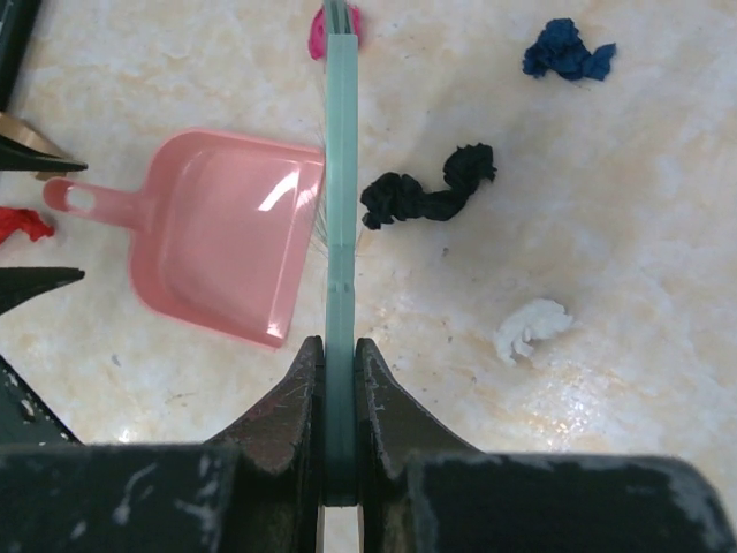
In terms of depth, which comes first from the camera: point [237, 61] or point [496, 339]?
Point [496, 339]

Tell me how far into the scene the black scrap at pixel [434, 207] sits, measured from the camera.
31.9 cm

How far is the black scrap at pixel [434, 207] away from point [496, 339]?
9.1 cm

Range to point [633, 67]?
29.5 cm

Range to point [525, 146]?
31.2 cm

